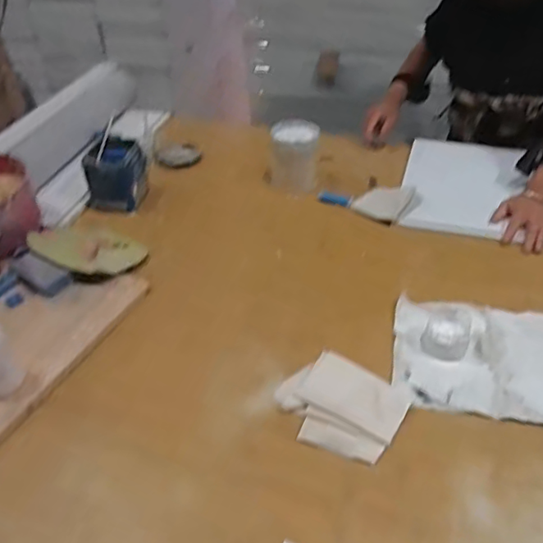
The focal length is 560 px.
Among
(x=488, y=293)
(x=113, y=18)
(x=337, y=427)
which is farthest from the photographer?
(x=113, y=18)

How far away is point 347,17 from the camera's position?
5.787 feet

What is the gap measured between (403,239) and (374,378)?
0.347m

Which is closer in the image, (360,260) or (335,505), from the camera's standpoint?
(335,505)

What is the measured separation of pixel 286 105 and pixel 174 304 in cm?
105.5

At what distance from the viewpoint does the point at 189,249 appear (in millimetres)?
1028

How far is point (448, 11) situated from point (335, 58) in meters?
0.461

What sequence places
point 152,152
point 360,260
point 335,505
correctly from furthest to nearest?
point 152,152
point 360,260
point 335,505

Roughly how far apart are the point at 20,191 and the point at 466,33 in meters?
0.970

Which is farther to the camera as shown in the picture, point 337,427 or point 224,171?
point 224,171

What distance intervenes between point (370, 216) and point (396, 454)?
20.62 inches

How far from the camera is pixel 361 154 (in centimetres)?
127.8

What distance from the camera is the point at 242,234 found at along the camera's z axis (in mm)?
1060

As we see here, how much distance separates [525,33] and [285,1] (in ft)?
2.892

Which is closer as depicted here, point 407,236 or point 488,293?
point 488,293

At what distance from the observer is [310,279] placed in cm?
93.3

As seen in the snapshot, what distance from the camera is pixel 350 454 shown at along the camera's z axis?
681 millimetres

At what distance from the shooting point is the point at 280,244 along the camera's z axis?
1024 millimetres

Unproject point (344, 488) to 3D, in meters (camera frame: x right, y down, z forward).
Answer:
(0.085, 0.250, 0.649)

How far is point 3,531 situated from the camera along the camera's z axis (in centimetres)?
64.4

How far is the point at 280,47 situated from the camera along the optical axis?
1.823 meters

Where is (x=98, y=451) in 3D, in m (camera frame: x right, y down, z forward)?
(-0.212, 0.221, 0.707)

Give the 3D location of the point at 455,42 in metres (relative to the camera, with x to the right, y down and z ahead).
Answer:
(0.422, -0.525, 1.243)
